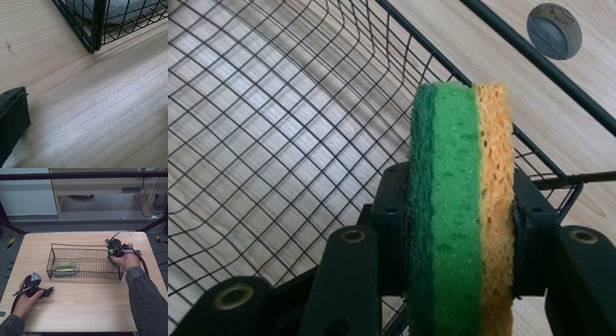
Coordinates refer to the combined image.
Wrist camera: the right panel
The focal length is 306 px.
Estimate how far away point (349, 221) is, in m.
0.18
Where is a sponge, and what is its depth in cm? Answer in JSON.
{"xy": [461, 203], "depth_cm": 7.1}
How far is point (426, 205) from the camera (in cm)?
7.1
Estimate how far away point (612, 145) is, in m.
0.24
